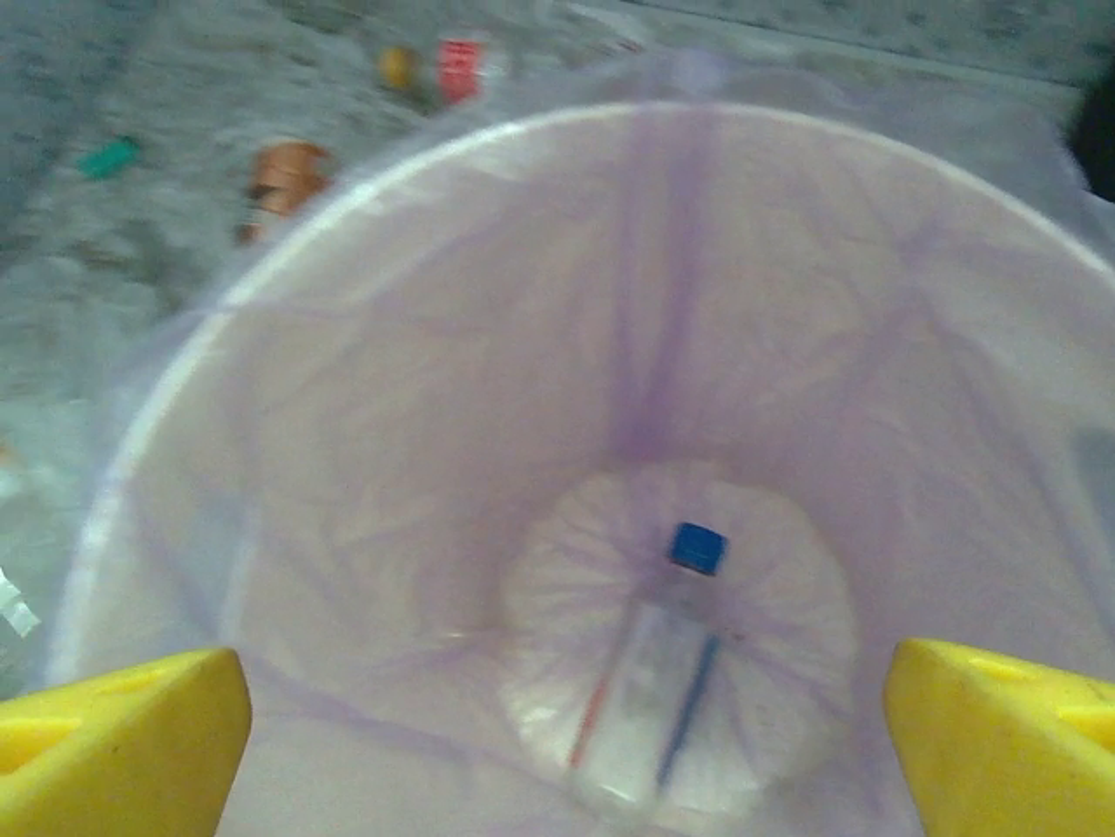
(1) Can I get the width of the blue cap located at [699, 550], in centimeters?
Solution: ~2.8 centimeters
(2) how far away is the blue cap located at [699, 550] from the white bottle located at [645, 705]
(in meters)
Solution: ~0.104 meters
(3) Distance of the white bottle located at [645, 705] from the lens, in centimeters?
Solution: ~40.7 centimeters
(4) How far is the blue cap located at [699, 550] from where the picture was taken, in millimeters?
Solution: ~384 millimeters
